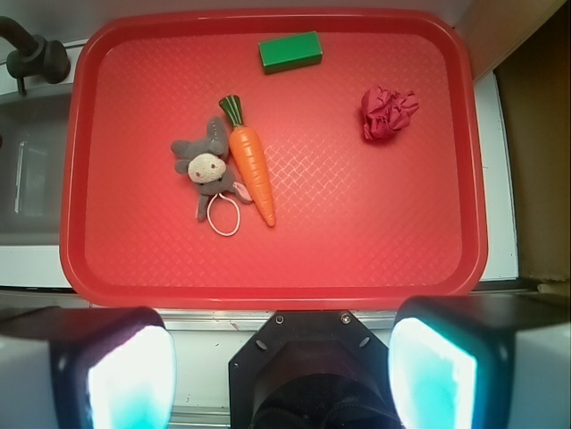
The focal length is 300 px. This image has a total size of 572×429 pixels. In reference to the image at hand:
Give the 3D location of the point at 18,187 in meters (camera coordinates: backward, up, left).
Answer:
(-0.303, 0.035, 0.280)

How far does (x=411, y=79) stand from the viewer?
0.30 metres

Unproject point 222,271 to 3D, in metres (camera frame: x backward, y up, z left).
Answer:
(-0.284, -0.051, 0.048)

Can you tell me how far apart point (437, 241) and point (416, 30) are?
226 mm

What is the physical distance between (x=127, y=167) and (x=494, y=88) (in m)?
0.40

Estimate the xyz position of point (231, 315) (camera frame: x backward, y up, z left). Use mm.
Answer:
(-283, -93, 39)

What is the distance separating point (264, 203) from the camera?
27.3 centimetres

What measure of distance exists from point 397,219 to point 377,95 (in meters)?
0.12

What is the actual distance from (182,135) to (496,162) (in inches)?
12.87

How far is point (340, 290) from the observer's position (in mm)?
275

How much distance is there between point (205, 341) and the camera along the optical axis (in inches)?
11.11

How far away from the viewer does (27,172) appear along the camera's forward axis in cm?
30.4

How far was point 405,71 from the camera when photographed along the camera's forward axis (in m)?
0.30

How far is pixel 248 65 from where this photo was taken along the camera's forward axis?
12.00 inches

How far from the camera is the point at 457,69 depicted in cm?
28.9

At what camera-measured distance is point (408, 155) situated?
0.953 ft

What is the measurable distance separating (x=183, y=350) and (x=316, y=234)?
0.17 metres

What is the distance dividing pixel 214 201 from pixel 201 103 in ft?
0.34
